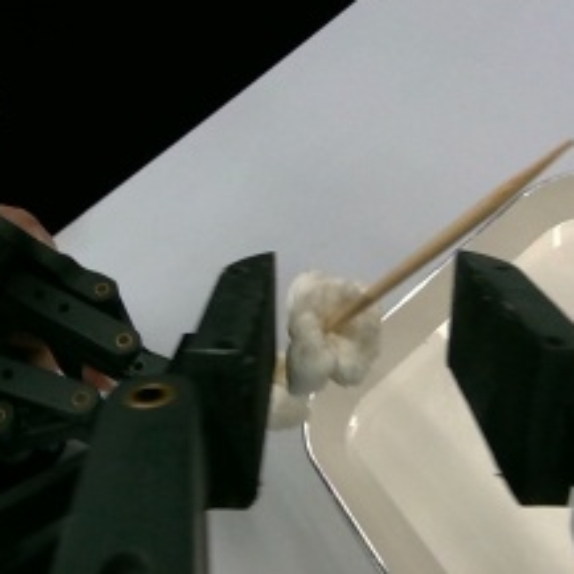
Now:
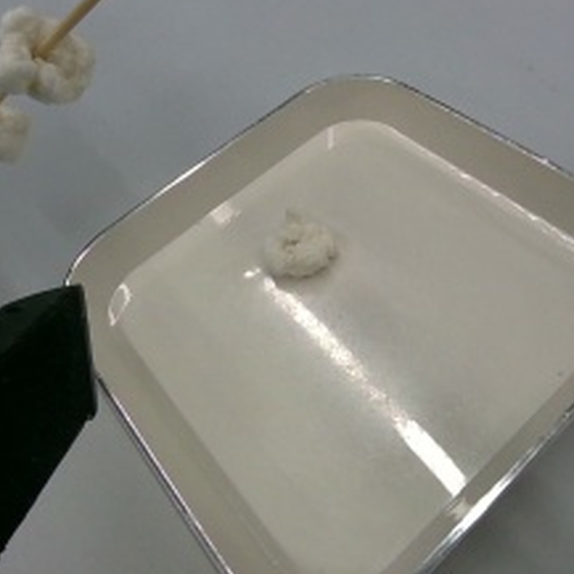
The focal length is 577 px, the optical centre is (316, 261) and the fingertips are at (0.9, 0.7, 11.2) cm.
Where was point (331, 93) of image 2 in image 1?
[553, 193]
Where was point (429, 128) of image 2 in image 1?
out of view
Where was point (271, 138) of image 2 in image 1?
[491, 247]
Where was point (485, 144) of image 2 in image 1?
out of view
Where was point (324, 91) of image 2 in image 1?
[544, 191]
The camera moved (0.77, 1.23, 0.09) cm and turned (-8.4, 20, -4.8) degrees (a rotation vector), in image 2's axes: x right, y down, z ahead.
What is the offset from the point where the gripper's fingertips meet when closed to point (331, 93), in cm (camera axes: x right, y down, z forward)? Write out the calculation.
Match in image 1: (553, 193)
Lens distortion: small
Without the rotation = (553, 193) rotated by (8.4, -20, 4.8) degrees = (350, 124)
Shift in y = 124 - 93 = 31 px
Pixels from centre = 124 - 261 = -137 px
Depth = (focal length * move down - pixels from centre * move ahead) / shift = (577 * 1.23 - (-137) * 0.09) / 31 = (709.71 - (-12.33)) / 31 = 722.04 / 31 = 23.3 cm
Right of the camera = (x - centre x) * depth / focal length = (331 - 316) * 23.3 / 577 = 0.6 cm
Down from the camera = (y - centre y) * depth / focal length = (93 - 261) * 23.3 / 577 = -6.8 cm
From the fingertips = (right, down, depth) - fingertips = (0.6, -6.8, 23.3) - (0.9, 0.7, 11.2) = (-0.3, -7.5, 12.1) cm
Would the fingertips close on that exact spot? no
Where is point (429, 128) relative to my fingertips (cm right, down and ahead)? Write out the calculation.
Match in image 1: out of view, so can't triangulate
Estimated depth ~ 21.5 cm
Right of the camera = (x - centre x) * depth / focal length = (429 - 316) * 21.5 / 577 = 4.2 cm
Down from the camera = (y - centre y) * depth / focal length = (128 - 261) * 21.5 / 577 = -5.0 cm
From the fingertips = (right, down, depth) - fingertips = (4.2, -5.0, 21.5) - (0.9, 0.7, 11.2) = (3.3, -5.7, 10.3) cm
Would the fingertips close on that exact spot? no
